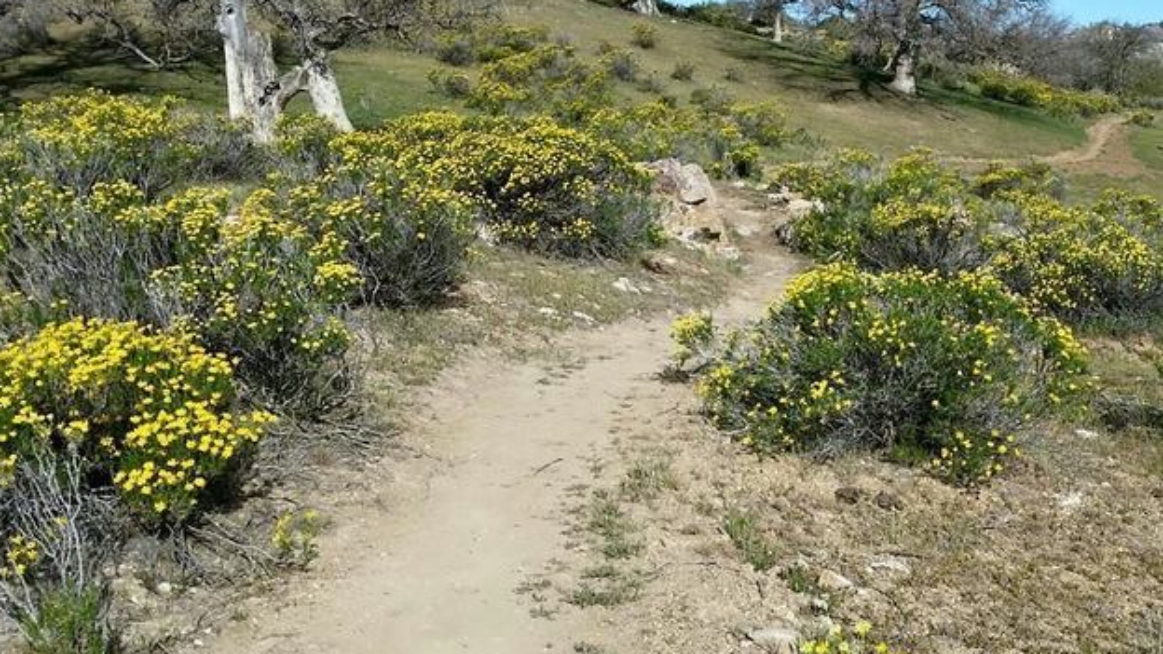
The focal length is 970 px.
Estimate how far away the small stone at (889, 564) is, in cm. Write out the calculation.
Opposite edges: (869, 561), (911, 569)
Physical size ≈ 21.3 cm
Size in pixels = √((911 - 869)² + (569 - 561)²) = 43 px
Distance from the camera = focal length · physical size / size in pixels = 970 · 21.3 / 43 = 480.5 cm
